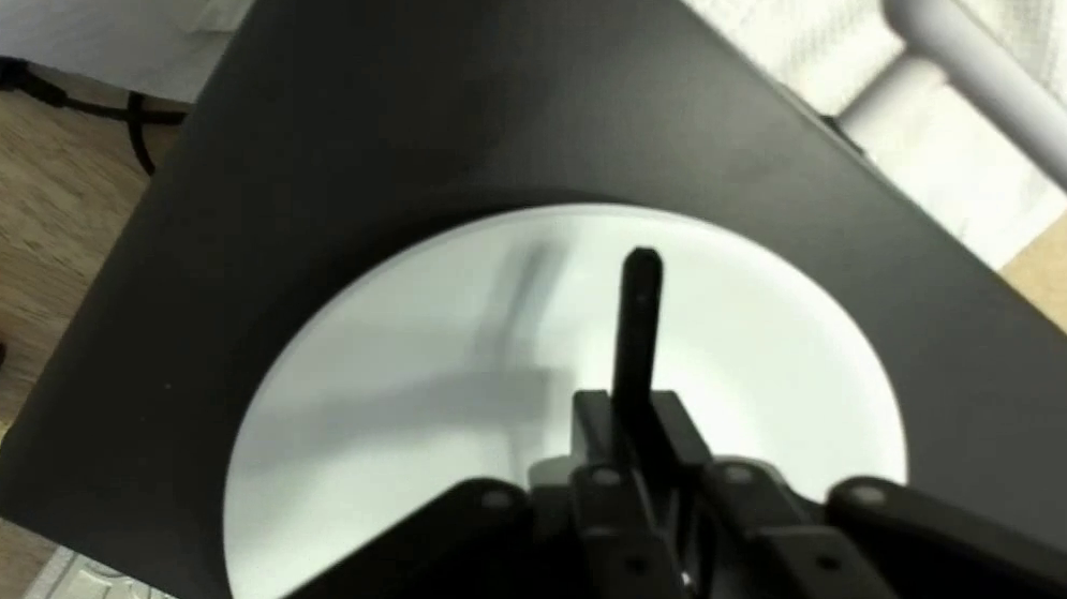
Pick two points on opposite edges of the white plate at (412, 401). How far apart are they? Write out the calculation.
Physical size ≈ 14.2 cm
Opposite edges: (235, 445), (848, 318)
Apparent size = √((848 - 235)² + (445 - 318)²) = 626 px
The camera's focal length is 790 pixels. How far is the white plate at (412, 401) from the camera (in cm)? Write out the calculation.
Depth = focal length · physical size / apparent size = 790 · 14.2 / 626 = 17.9 cm
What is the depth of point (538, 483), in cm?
14.1
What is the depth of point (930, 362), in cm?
20.6
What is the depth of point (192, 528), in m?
0.21
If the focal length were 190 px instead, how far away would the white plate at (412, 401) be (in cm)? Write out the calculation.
Depth = focal length · physical size / apparent size = 190 · 14.2 / 626 = 4.3 cm
